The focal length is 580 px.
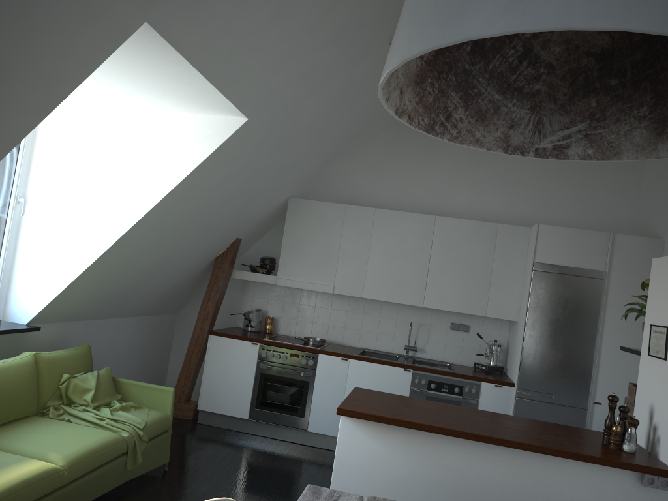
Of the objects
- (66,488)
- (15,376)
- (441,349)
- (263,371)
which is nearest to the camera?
(66,488)

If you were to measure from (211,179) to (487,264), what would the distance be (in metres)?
2.77

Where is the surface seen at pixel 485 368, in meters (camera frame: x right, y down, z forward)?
(1.47, 1.15, 5.64)

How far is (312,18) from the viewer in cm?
347

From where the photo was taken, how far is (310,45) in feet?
12.2

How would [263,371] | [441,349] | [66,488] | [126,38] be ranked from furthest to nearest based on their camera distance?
[441,349]
[263,371]
[66,488]
[126,38]

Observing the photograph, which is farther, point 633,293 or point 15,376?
point 633,293

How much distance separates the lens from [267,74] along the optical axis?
3.64 metres

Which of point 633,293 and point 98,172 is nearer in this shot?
point 98,172

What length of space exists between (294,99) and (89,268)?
6.22 feet

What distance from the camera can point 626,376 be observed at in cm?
501

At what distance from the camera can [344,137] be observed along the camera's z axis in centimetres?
564

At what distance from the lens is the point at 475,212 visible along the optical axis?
6.07 metres

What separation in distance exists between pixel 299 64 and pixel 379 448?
2.45 metres

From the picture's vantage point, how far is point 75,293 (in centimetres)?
426

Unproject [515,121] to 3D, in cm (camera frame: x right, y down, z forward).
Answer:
(44, -31, 140)

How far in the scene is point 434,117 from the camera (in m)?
1.34

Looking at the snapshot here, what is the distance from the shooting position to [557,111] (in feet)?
4.54

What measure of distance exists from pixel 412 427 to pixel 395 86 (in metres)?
2.23

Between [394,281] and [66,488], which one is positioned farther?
[394,281]

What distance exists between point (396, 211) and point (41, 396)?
347 cm

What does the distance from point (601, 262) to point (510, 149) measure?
4.19 metres

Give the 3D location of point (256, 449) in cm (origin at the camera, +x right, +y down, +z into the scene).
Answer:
(-69, 177, 513)
